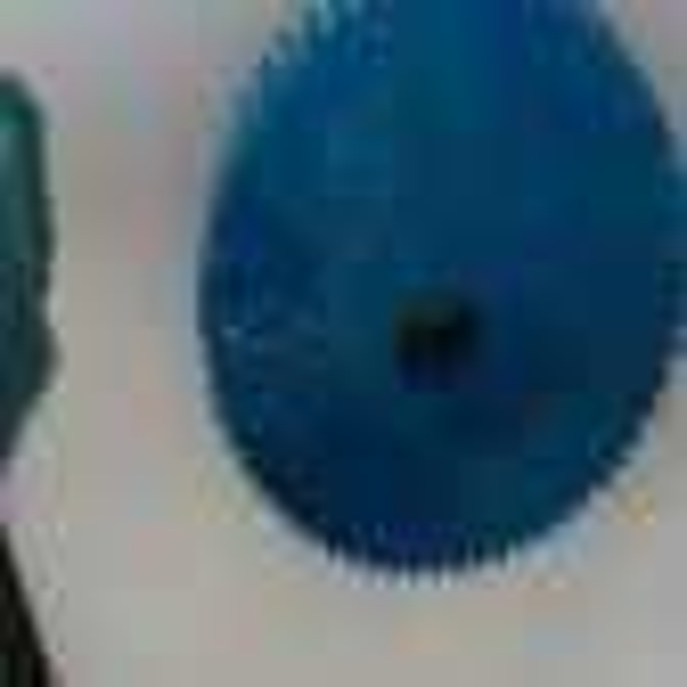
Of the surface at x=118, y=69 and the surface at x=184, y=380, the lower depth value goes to the surface at x=118, y=69.
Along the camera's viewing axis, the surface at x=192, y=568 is 36.5 cm out.
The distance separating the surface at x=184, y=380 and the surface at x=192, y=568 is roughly 12.8 cm.
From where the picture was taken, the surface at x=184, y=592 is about 37.2 cm away.
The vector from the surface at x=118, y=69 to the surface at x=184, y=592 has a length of 31.3 cm.
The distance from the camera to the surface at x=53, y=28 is 27.4 cm.
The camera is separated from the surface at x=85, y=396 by 33.9 cm.
